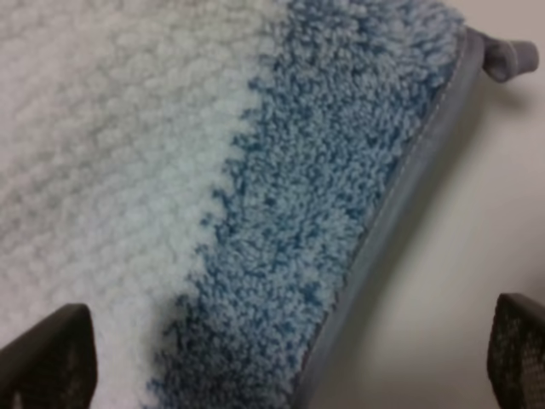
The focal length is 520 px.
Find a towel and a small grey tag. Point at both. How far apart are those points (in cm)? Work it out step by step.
Towel: pixel (409, 170), depth ≈ 13.6 cm
Small grey tag: pixel (510, 60), depth ≈ 14.9 cm
Gap across the image ≈ 4.6 cm
Depth gap = 14.9 − 13.6 = 1.3 cm
Total distance = √(gap across the image² + depth gap²) = √(4.6² + 1.3²) = 4.8 cm
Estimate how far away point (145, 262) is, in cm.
15.0
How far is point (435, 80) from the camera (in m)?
0.126
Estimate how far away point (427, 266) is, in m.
0.176
